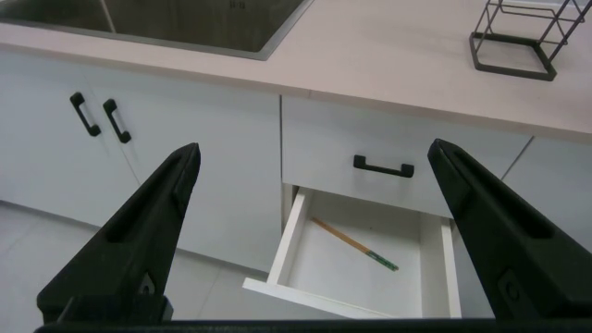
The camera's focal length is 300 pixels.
Query: Quick one: depth of the spot at pixel <14, 173> (centimetres)? Return JSON.
Result: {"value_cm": 89.6}
Query: Verify: the spot at pixel <407, 153> has smaller depth from the camera than the chopstick at pixel <357, 245>. Return JSON.
Result: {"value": true}
Query: ok so the spot at pixel <443, 252> and the spot at pixel <546, 83>, which one is further away from the camera in this shot
Return JSON.
Result: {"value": "spot at pixel <443, 252>"}
Query: Would the spot at pixel <548, 69> be farther from the viewpoint than the spot at pixel <472, 293>? Return JSON.
Result: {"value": false}
Query: Given the drawer at pixel <287, 250> and the spot at pixel <549, 117>, return the one farther from the camera. Return JSON.
Result: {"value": "drawer at pixel <287, 250>"}
Query: If you stretched a string from the spot at pixel <548, 69> straight to the drawer at pixel <287, 250>, how long would it be (centimetres)? Return JSON.
Result: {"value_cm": 55.4}
Query: how far between the spot at pixel <472, 293> and the spot at pixel <14, 173>
Measure in centimetres. Return JSON.
Result: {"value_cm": 133.1}
Query: What's the spatial distance between the spot at pixel <443, 252> and the chopstick at pixel <357, 245> (centimetres)? Return JSON.
Result: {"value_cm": 19.9}
